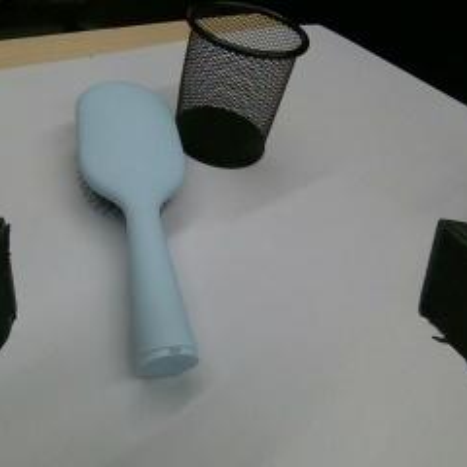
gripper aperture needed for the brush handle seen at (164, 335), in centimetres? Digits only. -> 2.5
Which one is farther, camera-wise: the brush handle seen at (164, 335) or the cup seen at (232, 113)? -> cup
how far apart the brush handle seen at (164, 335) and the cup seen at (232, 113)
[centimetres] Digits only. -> 18.2
